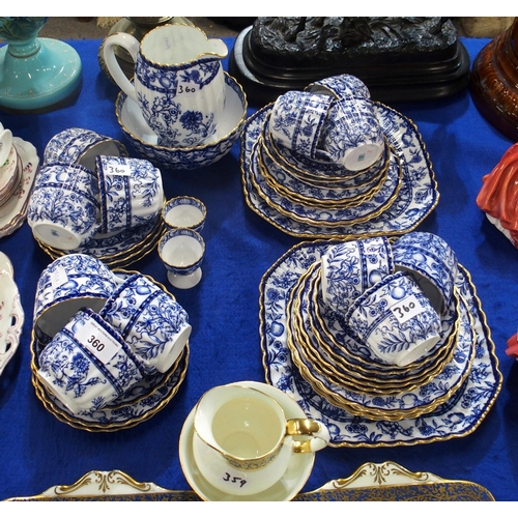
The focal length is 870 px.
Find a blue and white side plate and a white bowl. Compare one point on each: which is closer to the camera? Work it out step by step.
Blue and white side plate: pixel (358, 425), depth ~ 80.3 cm
White bowl: pixel (184, 153), depth ~ 93.3 cm
Comparison: 80.3 < 93.3
Answer: blue and white side plate
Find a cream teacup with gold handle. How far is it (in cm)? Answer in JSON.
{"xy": [249, 439], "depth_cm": 75.7}
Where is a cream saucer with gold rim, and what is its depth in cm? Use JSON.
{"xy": [268, 494], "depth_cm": 73.6}
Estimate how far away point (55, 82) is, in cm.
105.8
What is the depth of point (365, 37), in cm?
102.7
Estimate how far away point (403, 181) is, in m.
0.971
